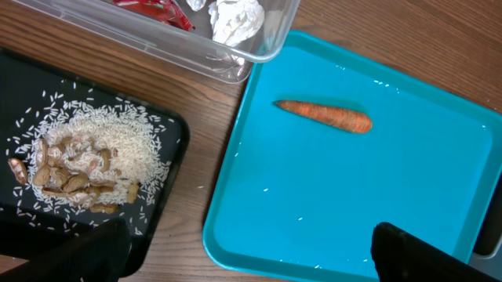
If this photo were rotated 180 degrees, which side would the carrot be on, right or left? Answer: left
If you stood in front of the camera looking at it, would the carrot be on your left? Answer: yes
